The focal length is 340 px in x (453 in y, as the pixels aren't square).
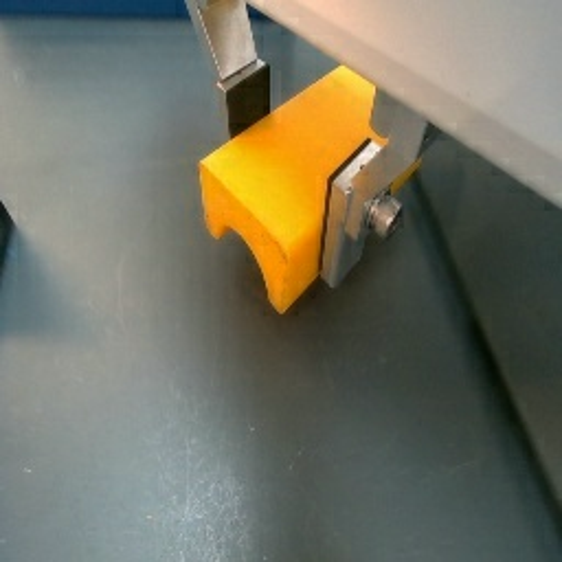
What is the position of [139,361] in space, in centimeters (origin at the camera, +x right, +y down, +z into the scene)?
(-5.5, 2.5, 13.9)

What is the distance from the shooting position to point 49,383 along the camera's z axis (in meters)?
0.133

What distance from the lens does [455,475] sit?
12.6 cm

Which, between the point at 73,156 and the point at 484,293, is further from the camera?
the point at 73,156

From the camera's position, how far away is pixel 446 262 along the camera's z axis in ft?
0.554

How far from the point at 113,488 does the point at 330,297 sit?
0.103m

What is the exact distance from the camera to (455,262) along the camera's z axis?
16.0 centimetres

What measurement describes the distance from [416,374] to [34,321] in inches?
6.39

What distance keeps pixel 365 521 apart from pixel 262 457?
39mm

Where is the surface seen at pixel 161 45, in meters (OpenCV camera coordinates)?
(-0.081, -0.127, 0.245)

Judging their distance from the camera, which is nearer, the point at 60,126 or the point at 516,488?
the point at 516,488

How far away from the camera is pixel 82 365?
0.448 ft

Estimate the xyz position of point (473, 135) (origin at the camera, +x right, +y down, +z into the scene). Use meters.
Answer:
(0.038, -0.021, 0.064)

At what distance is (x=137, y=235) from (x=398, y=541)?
14.7cm

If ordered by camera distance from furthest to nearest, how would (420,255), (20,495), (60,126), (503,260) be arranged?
(60,126), (420,255), (503,260), (20,495)

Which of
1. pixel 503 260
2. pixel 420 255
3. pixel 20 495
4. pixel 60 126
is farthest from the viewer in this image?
pixel 60 126

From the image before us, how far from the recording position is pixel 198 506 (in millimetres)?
117

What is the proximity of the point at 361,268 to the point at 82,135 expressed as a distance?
6.62 inches

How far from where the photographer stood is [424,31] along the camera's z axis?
6.4cm

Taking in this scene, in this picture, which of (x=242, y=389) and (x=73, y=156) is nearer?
(x=242, y=389)

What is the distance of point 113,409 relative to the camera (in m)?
0.130

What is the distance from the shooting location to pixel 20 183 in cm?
17.8

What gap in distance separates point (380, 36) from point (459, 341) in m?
0.116
